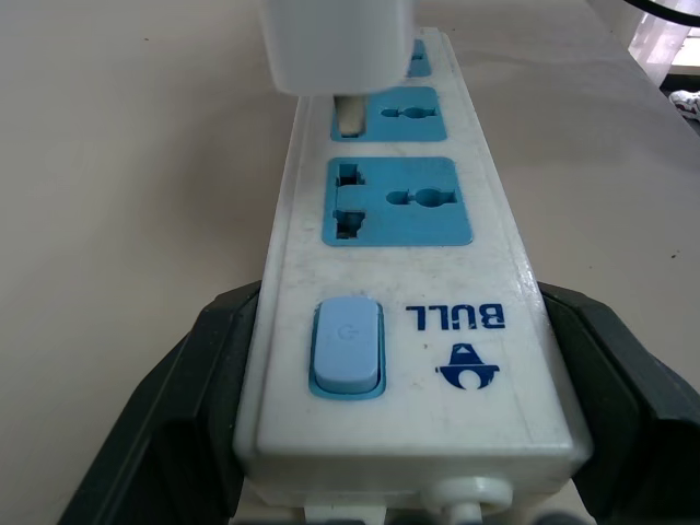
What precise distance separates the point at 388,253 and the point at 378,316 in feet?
0.054

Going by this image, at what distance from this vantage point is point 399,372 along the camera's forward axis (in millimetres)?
72

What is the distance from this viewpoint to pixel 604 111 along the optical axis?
189 millimetres

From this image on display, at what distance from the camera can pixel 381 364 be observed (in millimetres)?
72

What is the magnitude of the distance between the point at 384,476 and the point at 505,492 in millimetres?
20

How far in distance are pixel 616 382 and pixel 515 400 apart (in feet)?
0.048

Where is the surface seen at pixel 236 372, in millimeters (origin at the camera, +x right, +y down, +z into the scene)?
(-19, 18, 70)

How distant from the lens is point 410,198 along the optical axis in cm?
10.1

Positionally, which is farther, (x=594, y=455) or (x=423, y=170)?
(x=423, y=170)

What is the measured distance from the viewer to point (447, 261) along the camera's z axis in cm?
8.7

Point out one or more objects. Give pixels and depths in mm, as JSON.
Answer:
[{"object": "small white boxy charger", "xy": [337, 42], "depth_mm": 59}]

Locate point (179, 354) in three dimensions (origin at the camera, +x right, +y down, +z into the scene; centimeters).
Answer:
(-2.7, 1.4, 6.8)

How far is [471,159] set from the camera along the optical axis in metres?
0.112

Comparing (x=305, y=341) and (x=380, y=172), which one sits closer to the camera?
(x=305, y=341)

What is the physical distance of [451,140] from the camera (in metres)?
0.117

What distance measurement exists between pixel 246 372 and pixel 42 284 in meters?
0.087

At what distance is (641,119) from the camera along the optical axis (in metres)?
0.185
